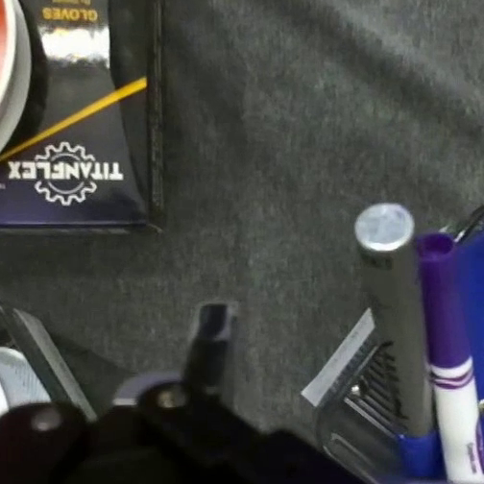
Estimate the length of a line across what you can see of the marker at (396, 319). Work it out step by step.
Real span ≈ 1.3 cm
Opposite edges: (375, 323), (422, 316)
Span in the image = √((422 − 375)² + (323 − 316)²) = 48 px
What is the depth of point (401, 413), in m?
0.242
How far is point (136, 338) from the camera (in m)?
0.289
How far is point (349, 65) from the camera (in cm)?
30.5
